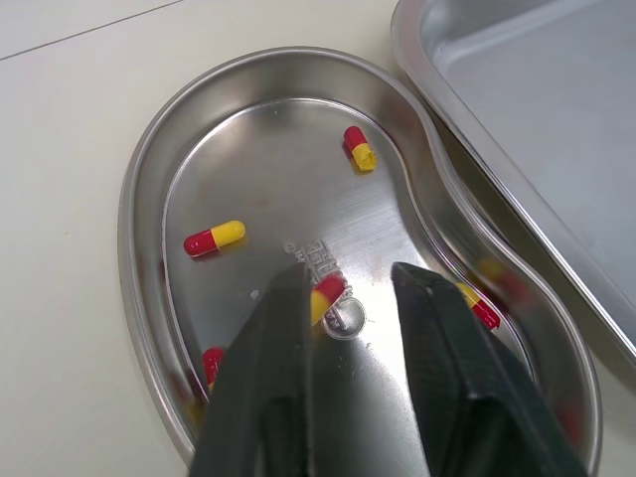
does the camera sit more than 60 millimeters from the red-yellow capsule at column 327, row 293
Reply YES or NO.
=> YES
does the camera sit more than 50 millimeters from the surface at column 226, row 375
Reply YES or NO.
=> YES
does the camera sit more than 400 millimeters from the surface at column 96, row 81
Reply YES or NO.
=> NO
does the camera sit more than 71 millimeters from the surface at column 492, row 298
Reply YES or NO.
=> YES
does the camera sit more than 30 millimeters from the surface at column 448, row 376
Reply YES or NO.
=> YES
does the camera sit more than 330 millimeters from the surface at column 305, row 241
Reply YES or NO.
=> NO
